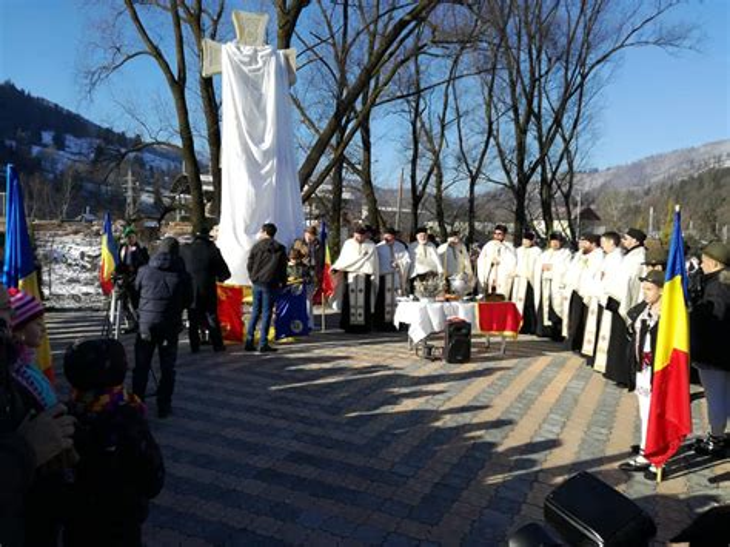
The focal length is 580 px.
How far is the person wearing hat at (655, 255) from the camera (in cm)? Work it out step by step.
Edges: (654, 240), (654, 269)
Actual size ≈ 29.7 cm
Size in the image = 269 − 240 = 29 px
Depth = focal length × actual size ÷ size in the image = 580 × 29.7 ÷ 29 = 594.0 cm
